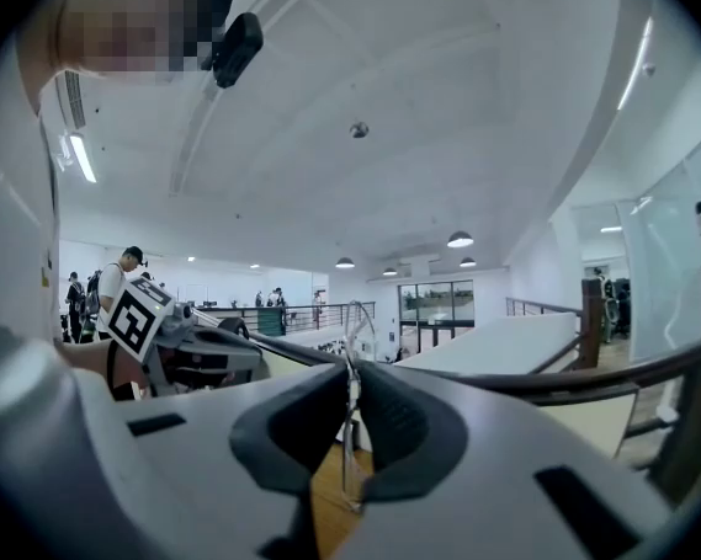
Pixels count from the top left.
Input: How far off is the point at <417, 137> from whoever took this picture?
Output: Roughly 89.7 in.
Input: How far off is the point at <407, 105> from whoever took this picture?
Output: Roughly 69.8 in.
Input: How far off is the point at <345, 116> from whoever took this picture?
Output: Roughly 78.8 in.
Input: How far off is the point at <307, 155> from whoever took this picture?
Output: Roughly 106.7 in.
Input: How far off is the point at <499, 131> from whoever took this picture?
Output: Roughly 72.7 in.
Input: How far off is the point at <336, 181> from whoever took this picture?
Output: Roughly 133.1 in.
